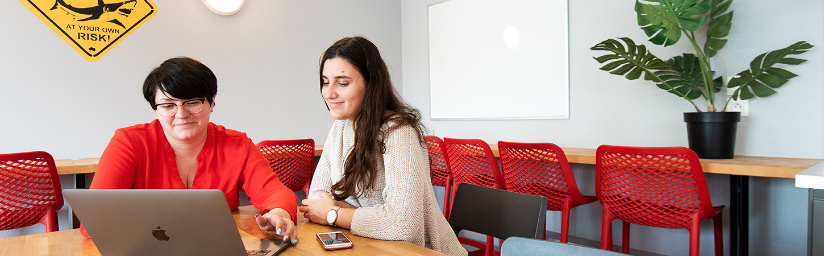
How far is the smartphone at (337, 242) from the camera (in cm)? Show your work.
Edge pixels: (316, 234), (353, 245)
True size across the line of sight: about 8.9 cm
Size in pixels = sqrt((353 - 316)^2 + (245 - 234)^2) = 39 px
Focal length: about 480 px
Depth = focal length * true size / size in pixels = 480 * 8.9 / 39 = 109.5 cm
